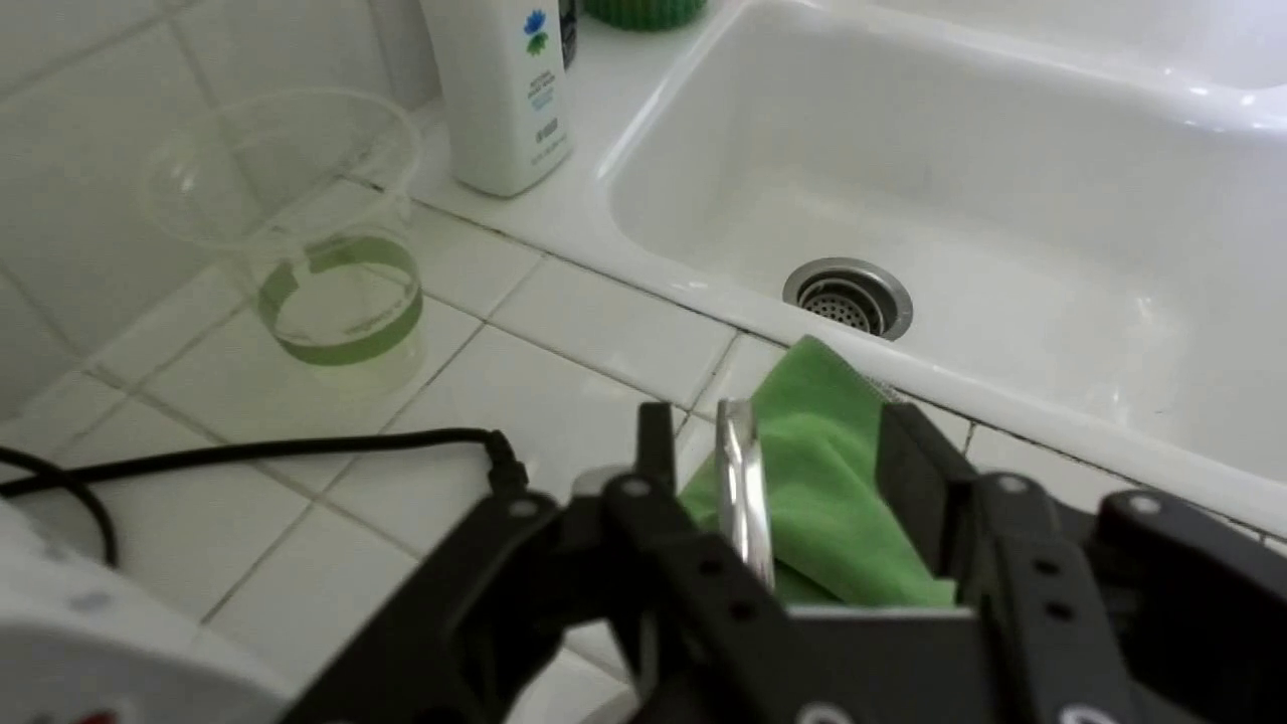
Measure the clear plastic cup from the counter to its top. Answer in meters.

0.11 m

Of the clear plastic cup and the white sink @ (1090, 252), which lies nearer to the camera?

the clear plastic cup

